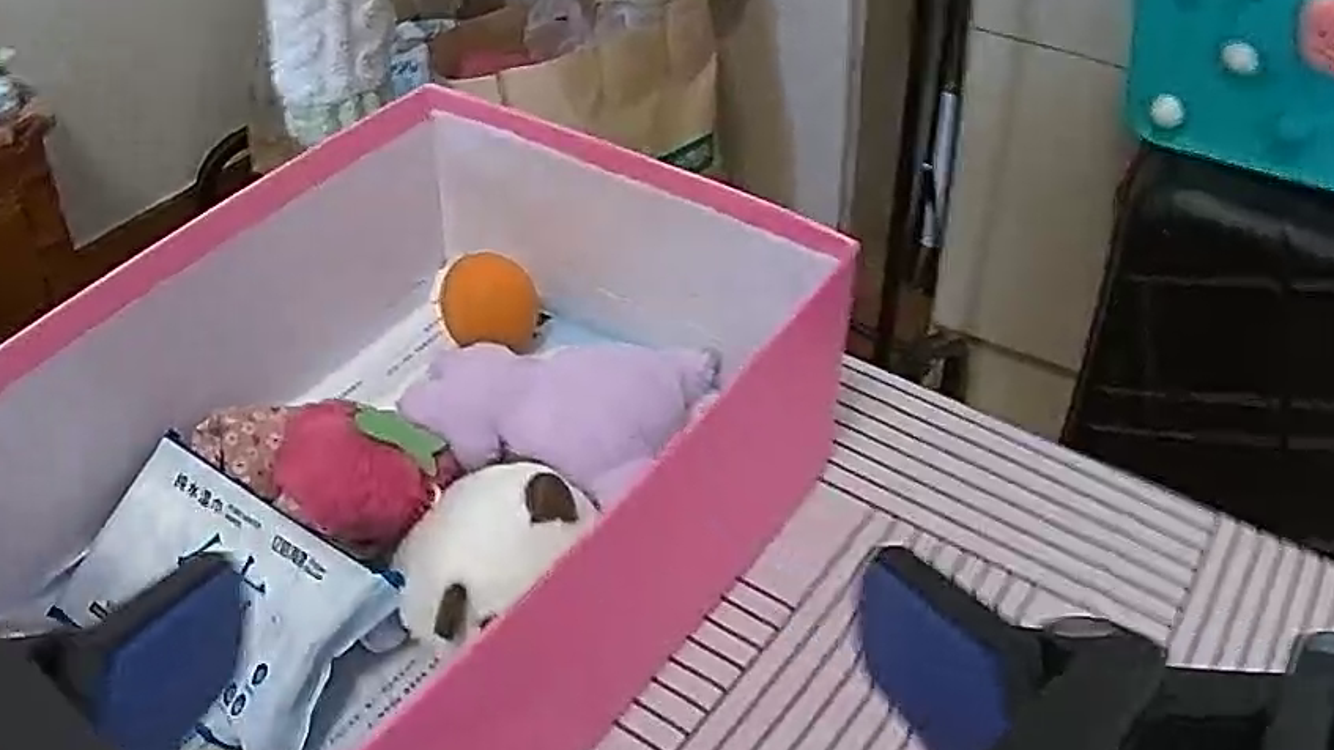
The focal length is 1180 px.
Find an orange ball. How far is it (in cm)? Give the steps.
Pixel: (485, 298)
Opposite edges: (438, 295), (540, 306)
Size in the image = sqrt((540 - 438)^2 + (306 - 295)^2) = 103 px
True size ≈ 4.2 cm
Depth = focal length * true size / size in the image = 1180 * 4.2 / 103 = 48.1 cm
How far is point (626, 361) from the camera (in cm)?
42.1
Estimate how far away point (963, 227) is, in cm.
121.6
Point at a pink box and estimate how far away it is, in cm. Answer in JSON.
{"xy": [266, 298], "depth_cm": 45.8}
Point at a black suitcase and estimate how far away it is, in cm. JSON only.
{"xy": [1290, 347], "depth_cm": 80.8}
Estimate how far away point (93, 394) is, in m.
0.400
